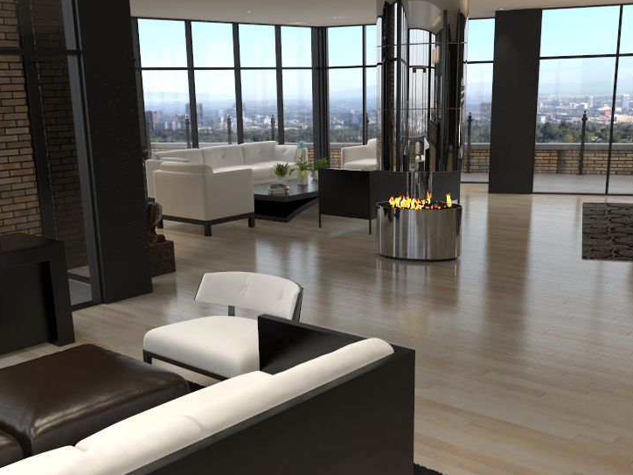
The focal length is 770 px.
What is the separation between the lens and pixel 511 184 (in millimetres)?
12309

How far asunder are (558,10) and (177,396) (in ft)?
33.1

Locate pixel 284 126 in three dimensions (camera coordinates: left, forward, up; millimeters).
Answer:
(564, 13767, 1940)

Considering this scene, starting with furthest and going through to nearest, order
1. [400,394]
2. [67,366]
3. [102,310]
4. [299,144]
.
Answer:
[299,144], [102,310], [67,366], [400,394]

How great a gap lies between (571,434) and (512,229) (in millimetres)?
5703

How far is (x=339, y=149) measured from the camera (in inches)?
570

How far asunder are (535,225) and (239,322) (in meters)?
6.16

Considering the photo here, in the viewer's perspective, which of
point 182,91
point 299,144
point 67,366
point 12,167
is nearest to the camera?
point 67,366

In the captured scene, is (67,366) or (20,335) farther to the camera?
(20,335)

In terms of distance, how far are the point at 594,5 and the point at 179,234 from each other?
22.5ft

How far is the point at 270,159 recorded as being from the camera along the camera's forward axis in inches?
513

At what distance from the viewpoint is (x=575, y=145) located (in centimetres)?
1201

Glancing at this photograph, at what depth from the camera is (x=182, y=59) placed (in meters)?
11.9

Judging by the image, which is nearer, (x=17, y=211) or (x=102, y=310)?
(x=17, y=211)

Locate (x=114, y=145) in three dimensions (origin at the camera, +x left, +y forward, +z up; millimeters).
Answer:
(1652, 6364, 748)

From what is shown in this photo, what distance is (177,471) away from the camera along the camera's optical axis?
2080mm

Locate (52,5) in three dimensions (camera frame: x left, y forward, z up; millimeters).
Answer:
(2001, 5946, 1745)

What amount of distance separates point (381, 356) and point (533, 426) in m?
1.51

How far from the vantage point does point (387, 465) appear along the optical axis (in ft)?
9.47

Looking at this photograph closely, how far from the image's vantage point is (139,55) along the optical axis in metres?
11.2

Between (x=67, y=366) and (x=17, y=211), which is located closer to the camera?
(x=67, y=366)

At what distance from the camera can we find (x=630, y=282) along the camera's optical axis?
22.4ft

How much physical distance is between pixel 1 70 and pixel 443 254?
433 centimetres
